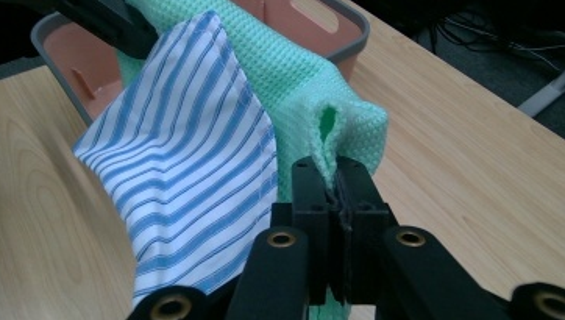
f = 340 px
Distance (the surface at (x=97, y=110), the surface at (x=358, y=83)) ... 29.5cm
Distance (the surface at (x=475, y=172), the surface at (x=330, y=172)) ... 30.7cm
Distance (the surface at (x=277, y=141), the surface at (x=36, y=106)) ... 35.6cm
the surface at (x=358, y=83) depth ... 41.4cm
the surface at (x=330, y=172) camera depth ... 9.7cm
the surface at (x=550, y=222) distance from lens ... 31.1cm
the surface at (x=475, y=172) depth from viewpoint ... 34.2cm
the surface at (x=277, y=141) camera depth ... 13.0cm
